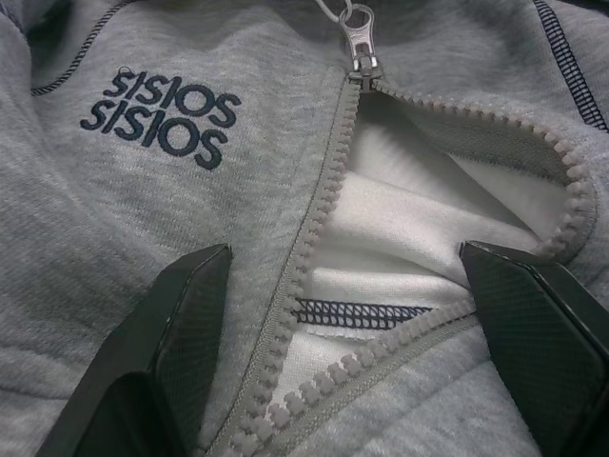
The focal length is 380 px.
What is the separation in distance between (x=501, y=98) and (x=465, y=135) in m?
0.013

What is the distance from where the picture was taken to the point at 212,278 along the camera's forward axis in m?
0.085

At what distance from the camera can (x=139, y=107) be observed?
110 millimetres

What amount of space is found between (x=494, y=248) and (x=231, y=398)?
69 mm

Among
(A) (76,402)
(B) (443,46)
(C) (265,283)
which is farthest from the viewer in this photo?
(B) (443,46)

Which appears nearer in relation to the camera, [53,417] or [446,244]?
[53,417]

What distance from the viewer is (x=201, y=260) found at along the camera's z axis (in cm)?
8.3

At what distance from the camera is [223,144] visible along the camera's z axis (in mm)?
106

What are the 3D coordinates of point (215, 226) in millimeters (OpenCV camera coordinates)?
(-24, -1, 100)

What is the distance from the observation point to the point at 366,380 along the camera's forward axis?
0.265 ft

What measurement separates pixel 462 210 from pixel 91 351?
98 mm

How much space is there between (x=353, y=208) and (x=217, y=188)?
1.50 inches

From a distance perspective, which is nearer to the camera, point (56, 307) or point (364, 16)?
point (56, 307)

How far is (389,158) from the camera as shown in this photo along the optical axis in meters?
0.120

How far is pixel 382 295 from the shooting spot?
0.322ft

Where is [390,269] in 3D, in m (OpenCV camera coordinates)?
(0.023, 0.011, 0.103)

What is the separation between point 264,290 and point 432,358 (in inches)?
1.66

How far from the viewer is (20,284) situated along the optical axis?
0.237ft

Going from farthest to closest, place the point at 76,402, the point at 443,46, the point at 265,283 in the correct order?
the point at 443,46 → the point at 265,283 → the point at 76,402

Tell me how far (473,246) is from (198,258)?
0.067m

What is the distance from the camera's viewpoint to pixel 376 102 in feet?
0.420

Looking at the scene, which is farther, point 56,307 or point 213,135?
point 213,135

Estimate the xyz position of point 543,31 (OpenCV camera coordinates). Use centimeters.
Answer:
(7.6, -6.3, 11.7)
